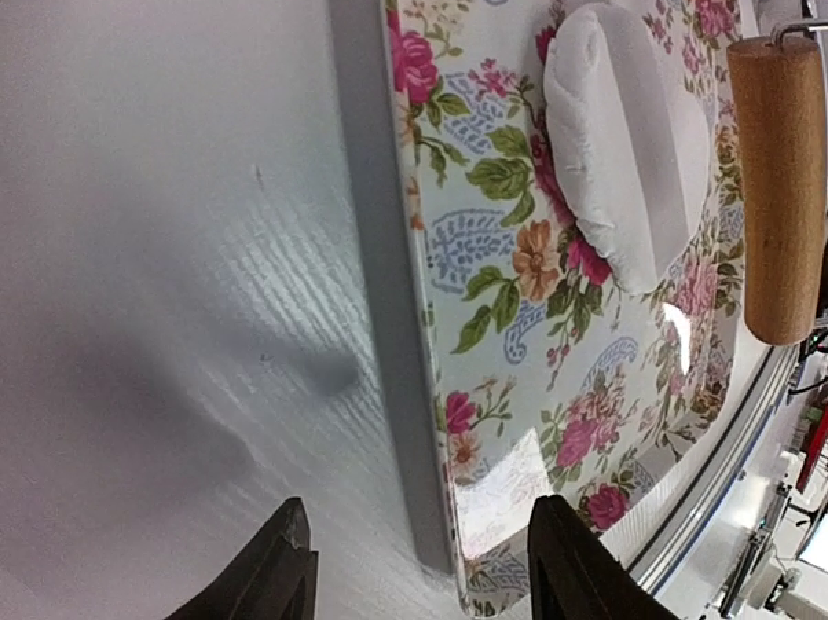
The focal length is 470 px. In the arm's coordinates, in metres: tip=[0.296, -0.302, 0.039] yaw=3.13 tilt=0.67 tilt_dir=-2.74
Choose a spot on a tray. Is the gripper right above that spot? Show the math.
Tray: pixel (575, 386)
Where the gripper would land: (353, 450)
Error right in the image ≈ 0.090 m
Error up in the image ≈ -0.004 m
Image right, in the arm's axes = (cos(yaw), sin(yaw)) = (cos(3.13), sin(3.13)) = (-1.000, 0.012)
Image up, in the arm's axes = (-sin(yaw), cos(yaw)) = (-0.012, -1.000)
Move = error right × image right + error up × image up = 0.090 × (-1.000, 0.012) + (-0.004) × (-0.012, -1.000) = (-0.090, 0.005) m
New position = tip + move = (0.296, -0.302) + (-0.090, 0.005) = (0.206, -0.297) m
Distance to move = √((-0.090)² + 0.005²) = 0.090 m
Lined up (within 0.02 m)? 0.090 ≥ 0.02, so no
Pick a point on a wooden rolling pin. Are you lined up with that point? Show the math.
Wooden rolling pin: pixel (777, 83)
Where the gripper would land: (353, 450)
Error right in the image ≈ 0.095 m
Error up in the image ≈ 0.104 m
Image right, in the arm's axes = (cos(yaw), sin(yaw)) = (cos(3.13), sin(3.13)) = (-1.000, 0.012)
Image up, in the arm's axes = (-sin(yaw), cos(yaw)) = (-0.012, -1.000)
Move = error right × image right + error up × image up = 0.095 × (-1.000, 0.012) + 0.104 × (-0.012, -1.000) = (-0.096, -0.103) m
New position = tip + move = (0.296, -0.302) + (-0.096, -0.103) = (0.200, -0.405) m
Distance to move = √((-0.096)² + (-0.103)²) = 0.141 m
Lined up (within 0.02 m)? 0.141 ≥ 0.02, so no
